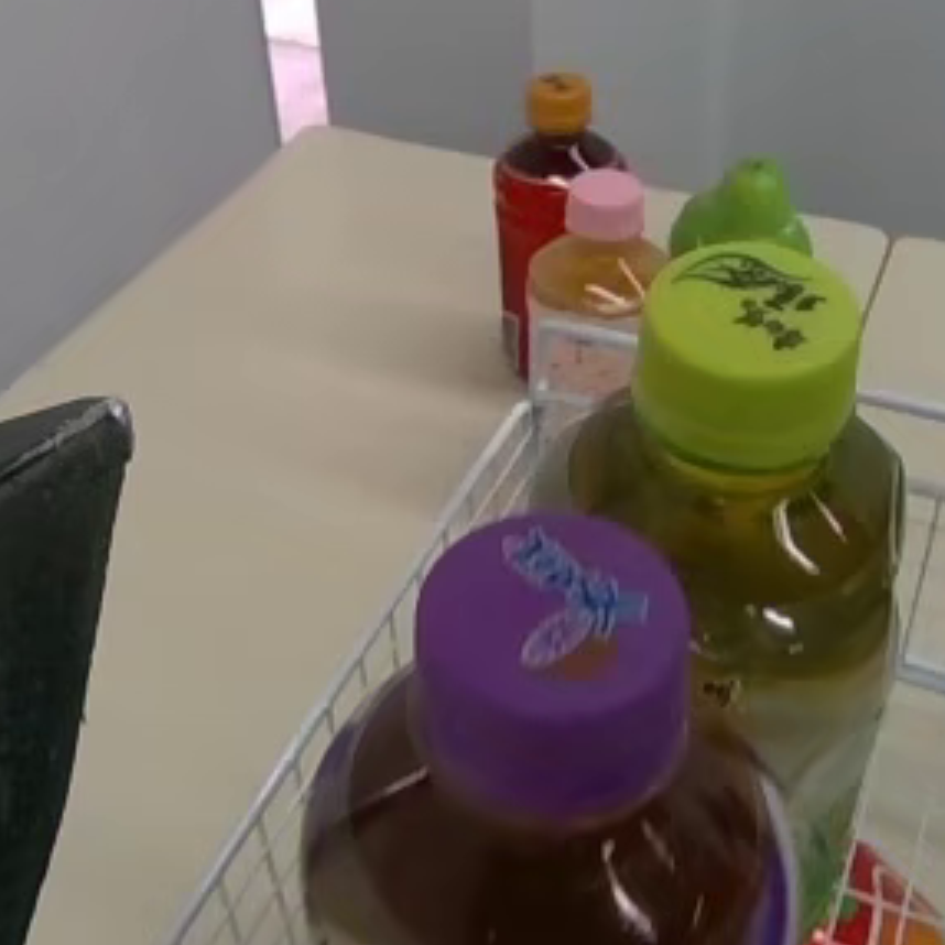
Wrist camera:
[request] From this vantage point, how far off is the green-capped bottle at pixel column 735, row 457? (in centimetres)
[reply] Around 18.2 centimetres
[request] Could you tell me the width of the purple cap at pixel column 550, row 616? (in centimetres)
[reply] Around 2.9 centimetres
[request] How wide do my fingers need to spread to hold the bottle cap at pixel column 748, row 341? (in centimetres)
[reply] Around 3.0 centimetres
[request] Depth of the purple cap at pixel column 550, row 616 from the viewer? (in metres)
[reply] Around 0.143 metres
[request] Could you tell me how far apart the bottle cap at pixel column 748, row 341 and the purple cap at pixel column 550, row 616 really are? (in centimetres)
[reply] Around 5.5 centimetres
